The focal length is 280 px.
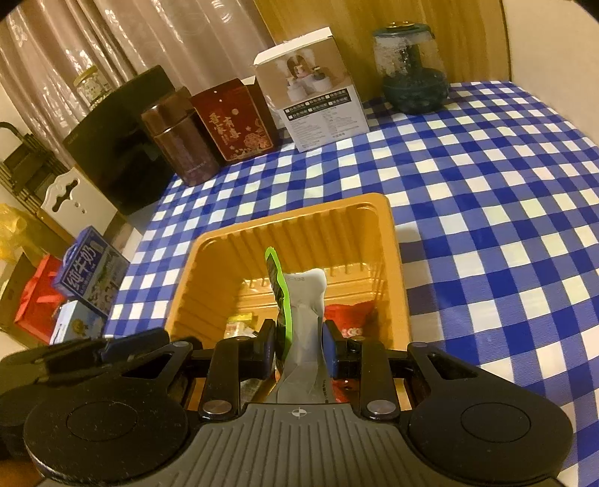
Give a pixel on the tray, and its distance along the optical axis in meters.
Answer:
(303, 232), 0.277 meters

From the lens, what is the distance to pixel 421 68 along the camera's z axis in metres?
0.348

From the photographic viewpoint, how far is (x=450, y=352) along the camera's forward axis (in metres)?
0.197

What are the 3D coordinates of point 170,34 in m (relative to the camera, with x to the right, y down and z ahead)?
(-0.635, -1.118, 0.940)

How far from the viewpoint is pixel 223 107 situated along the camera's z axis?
1.441ft

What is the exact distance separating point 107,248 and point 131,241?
464 mm

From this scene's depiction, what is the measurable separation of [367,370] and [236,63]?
59.66 inches

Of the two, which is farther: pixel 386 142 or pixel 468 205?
pixel 386 142

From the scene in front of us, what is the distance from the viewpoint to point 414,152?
36.5cm

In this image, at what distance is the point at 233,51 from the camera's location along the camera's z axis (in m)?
1.082

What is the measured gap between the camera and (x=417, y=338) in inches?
8.54

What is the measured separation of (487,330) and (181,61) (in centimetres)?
158.4

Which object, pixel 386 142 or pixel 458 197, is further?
pixel 386 142

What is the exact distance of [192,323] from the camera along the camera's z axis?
0.854 feet

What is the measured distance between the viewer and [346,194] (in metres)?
0.364

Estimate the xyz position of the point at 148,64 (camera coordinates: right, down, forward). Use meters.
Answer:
(-0.787, -1.027, 1.047)

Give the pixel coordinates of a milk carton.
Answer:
(90, 269)

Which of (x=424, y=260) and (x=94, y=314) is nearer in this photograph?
(x=424, y=260)

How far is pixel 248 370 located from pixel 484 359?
195 mm
